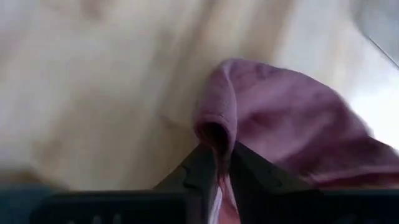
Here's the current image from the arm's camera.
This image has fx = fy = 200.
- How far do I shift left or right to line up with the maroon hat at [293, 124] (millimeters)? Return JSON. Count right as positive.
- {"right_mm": 69}
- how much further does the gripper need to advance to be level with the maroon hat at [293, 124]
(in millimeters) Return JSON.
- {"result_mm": 66}
